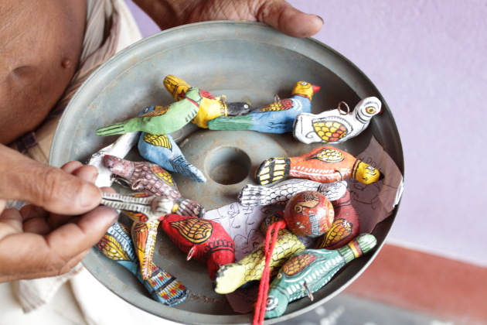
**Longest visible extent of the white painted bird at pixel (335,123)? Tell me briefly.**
Probably 61 mm.

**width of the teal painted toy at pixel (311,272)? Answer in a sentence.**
It measures about 25 mm.

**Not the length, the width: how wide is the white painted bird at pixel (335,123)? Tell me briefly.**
About 23 mm across.

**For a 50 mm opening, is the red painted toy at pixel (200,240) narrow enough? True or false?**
true

